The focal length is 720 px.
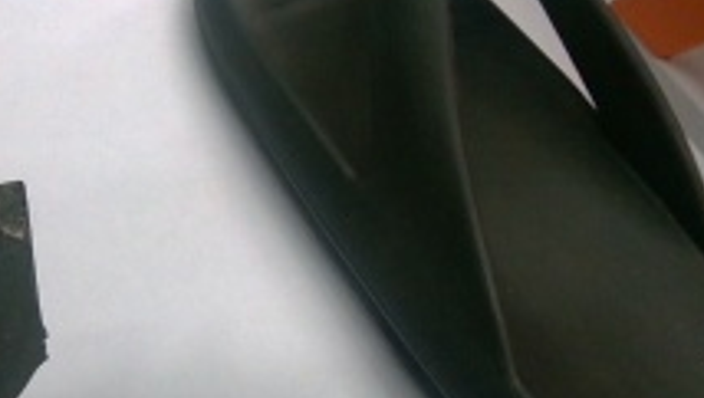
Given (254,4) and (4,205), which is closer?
(4,205)

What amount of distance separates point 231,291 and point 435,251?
56mm

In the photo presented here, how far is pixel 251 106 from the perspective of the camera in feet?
0.729

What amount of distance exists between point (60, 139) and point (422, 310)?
0.122m

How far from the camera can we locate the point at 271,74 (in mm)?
219

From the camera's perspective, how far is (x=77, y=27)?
9.84 inches

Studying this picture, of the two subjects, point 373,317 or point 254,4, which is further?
point 254,4

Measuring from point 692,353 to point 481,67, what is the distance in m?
0.113

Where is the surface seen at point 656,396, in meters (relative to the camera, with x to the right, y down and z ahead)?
(0.072, 0.047, 0.175)

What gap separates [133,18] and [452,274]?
16.3cm

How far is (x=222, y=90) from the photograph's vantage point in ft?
0.803

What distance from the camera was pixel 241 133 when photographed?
0.762 ft

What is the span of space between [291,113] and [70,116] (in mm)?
72

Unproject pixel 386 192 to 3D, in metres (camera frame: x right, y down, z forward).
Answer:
(0.009, -0.002, 0.185)

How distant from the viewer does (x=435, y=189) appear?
17.8 centimetres

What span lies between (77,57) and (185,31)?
0.137 ft

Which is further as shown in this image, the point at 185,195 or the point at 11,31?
the point at 11,31

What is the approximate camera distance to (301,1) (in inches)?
10.51

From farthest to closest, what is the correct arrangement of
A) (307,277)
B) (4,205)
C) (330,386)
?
(307,277)
(330,386)
(4,205)

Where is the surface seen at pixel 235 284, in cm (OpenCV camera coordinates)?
(-3.2, 2.3, 19.2)

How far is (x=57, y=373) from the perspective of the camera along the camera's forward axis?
0.539 ft

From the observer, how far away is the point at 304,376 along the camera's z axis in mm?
179

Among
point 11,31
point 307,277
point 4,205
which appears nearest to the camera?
point 4,205
